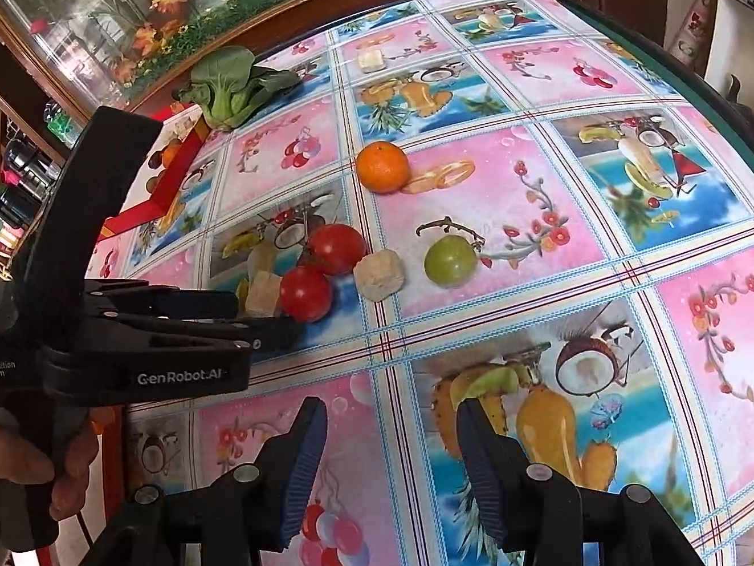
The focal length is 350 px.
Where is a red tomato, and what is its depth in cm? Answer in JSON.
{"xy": [305, 292], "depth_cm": 18.8}
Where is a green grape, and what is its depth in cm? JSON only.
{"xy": [451, 261], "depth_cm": 17.5}
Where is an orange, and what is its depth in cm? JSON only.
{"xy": [381, 166], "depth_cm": 20.9}
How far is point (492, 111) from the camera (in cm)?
24.1
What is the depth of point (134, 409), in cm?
22.9
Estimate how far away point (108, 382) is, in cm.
8.6
